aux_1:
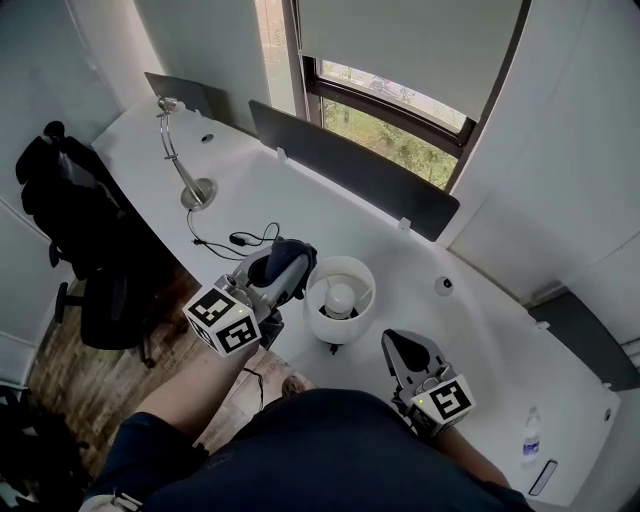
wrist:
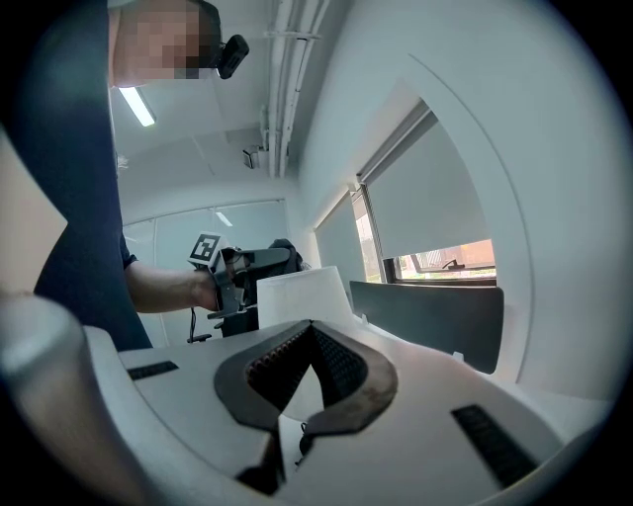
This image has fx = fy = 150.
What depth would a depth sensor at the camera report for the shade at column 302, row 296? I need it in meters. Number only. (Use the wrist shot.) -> 0.15
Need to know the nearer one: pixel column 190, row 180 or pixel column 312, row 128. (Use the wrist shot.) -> pixel column 312, row 128
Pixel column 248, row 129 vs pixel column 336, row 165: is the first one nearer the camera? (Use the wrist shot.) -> No
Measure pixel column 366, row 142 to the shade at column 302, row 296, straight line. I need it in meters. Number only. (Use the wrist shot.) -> 0.96
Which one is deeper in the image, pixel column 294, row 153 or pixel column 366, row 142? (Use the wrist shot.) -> pixel column 294, row 153
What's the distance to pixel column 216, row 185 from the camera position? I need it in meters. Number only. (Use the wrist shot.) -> 2.38
